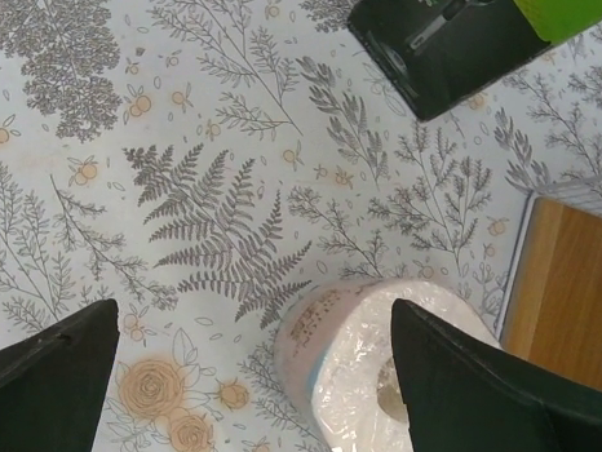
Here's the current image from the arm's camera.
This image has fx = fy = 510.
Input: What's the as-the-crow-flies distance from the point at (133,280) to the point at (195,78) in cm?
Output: about 14.8 cm
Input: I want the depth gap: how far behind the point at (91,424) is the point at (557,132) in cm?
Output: about 30.5 cm
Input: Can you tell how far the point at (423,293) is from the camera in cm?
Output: about 26.9 cm
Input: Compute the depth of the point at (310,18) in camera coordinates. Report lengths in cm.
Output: about 38.1 cm
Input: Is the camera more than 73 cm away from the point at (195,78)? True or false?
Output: false
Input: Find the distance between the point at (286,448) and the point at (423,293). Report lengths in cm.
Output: about 16.4 cm
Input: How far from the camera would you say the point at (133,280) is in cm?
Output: about 33.4 cm
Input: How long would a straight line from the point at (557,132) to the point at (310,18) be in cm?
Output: about 21.7 cm
